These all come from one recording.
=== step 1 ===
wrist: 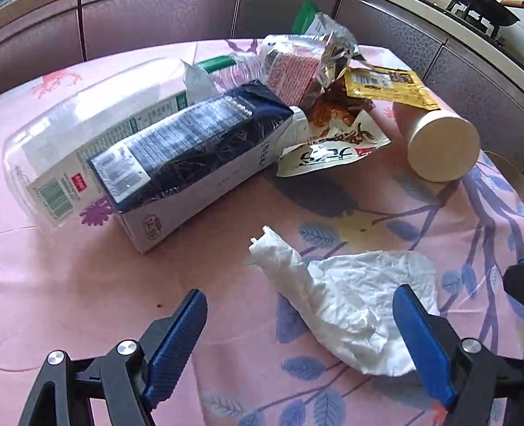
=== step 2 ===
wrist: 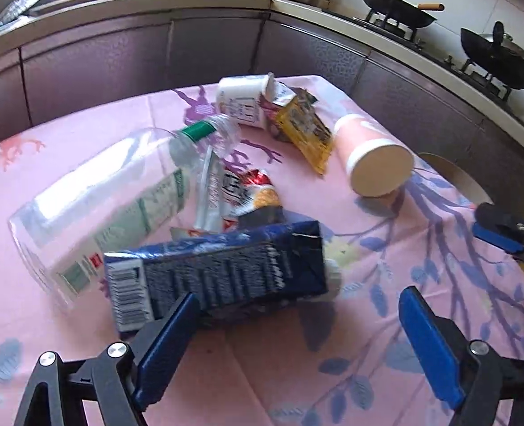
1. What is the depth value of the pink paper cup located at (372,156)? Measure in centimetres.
~23.8 centimeters
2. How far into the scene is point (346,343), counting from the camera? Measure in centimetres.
~17.0 centimeters
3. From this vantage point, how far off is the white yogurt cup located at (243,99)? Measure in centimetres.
~28.1 centimeters
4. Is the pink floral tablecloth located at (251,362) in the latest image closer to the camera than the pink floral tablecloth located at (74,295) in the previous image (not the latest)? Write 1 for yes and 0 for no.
0
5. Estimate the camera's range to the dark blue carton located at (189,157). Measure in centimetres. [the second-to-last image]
~12.9 centimeters
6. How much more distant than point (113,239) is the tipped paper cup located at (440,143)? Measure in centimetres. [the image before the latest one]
~3.1 centimeters
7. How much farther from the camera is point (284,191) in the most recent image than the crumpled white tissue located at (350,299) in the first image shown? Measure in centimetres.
12.6 centimeters
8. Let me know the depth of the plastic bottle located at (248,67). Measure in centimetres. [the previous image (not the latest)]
~18.9 centimeters
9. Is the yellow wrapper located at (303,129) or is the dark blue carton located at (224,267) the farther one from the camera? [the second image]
the yellow wrapper
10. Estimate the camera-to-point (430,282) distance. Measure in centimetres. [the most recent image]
~21.6 centimeters
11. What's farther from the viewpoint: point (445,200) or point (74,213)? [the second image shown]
point (445,200)
